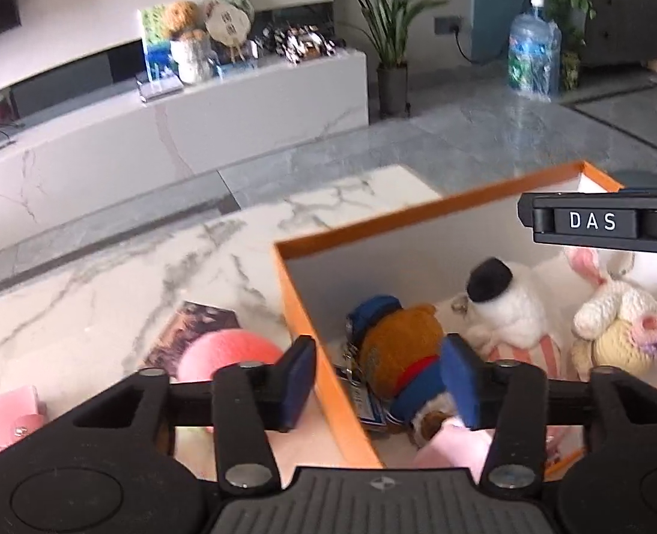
From where the picture was taken, the teddy bear at 400,342 is about 0.29 meters away.
Measured from the camera, the pink pouch at 454,444 is 0.18 meters away.
Going straight from the booklet at 194,324 to the panda plush at 506,311 covers 0.25 meters.
In camera coordinates, the panda plush at 506,311 has a depth of 0.28 meters.
The booklet at 194,324 lies at roughly 0.37 meters from the camera.
